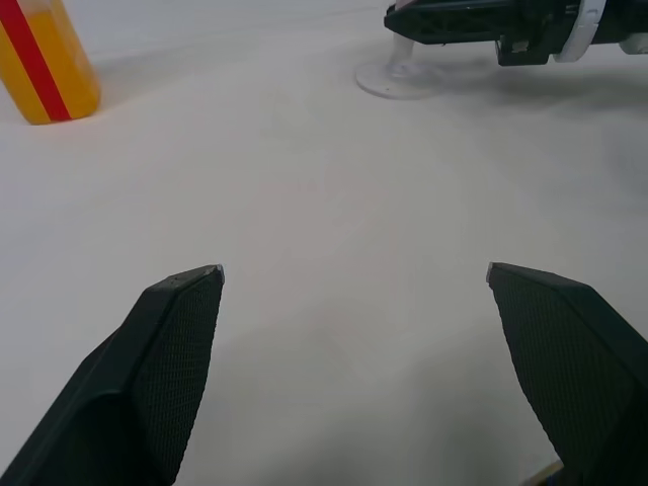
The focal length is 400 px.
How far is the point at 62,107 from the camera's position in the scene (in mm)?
238

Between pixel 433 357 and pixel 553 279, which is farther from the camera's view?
pixel 433 357

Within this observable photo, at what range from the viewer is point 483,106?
253mm

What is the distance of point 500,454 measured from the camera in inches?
4.37

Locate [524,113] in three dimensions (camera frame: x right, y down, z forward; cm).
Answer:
(12.6, -8.2, 24.7)

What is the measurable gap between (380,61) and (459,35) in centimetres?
7.7

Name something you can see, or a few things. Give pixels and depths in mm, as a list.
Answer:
- bottle (41,60): 222 mm

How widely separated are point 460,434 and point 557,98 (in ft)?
0.781

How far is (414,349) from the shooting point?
137mm

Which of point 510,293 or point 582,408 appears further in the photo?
point 510,293

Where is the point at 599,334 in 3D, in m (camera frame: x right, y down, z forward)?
(0.045, 0.015, 0.064)

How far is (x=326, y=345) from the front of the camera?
0.449 feet

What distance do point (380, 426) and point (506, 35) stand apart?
21.9 cm

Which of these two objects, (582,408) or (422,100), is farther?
(422,100)

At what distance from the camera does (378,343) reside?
14.0 cm

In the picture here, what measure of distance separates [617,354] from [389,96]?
0.757ft

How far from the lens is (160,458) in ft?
0.213

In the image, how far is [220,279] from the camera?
0.328ft
